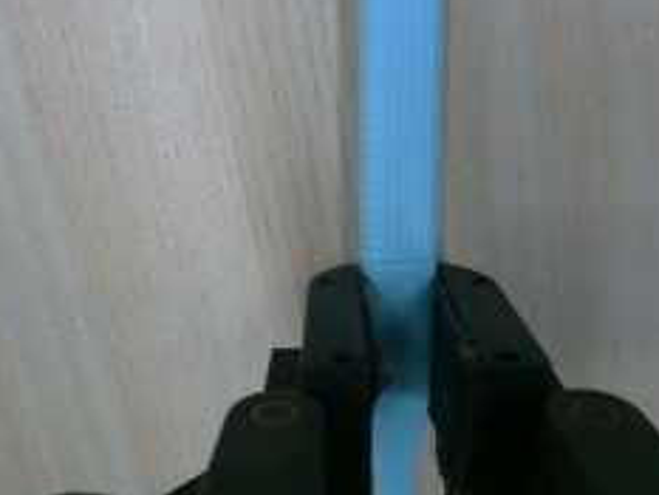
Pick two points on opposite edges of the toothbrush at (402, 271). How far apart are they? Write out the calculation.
Physical size ≈ 1.0 cm
Opposite edges: (363, 271), (434, 271)
Apparent size = 434 - 363 = 71 px
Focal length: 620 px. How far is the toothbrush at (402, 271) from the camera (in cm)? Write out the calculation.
Depth = focal length × physical size / apparent size = 620 × 1.0 / 71 = 8.7 cm
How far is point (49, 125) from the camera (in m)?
0.102
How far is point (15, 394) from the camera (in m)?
0.116
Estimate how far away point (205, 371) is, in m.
0.114
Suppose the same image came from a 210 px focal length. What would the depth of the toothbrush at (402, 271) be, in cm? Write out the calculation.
Depth = focal length × physical size / apparent size = 210 × 1.0 / 71 = 3.0 cm
